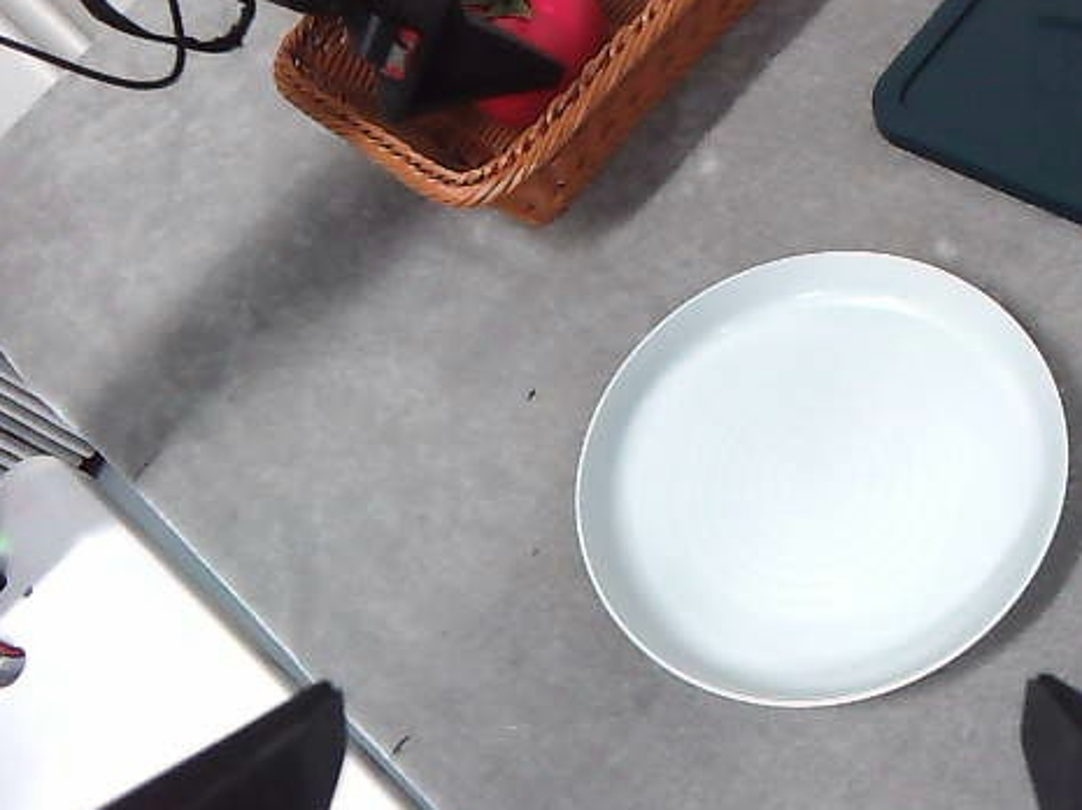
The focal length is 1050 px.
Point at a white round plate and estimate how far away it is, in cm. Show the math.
Pixel: (822, 473)
Edge pixels: (578, 479), (1064, 479)
Span in the image = 1064 - 578 = 486 px
Actual span: about 18.4 cm
Distance = focal length * actual span / span in the image = 1050 * 18.4 / 486 = 39.8 cm
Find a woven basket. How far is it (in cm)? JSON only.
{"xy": [668, 10], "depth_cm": 45.4}
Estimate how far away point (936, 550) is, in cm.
37.5
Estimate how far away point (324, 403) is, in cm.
51.1
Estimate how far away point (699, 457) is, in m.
0.423
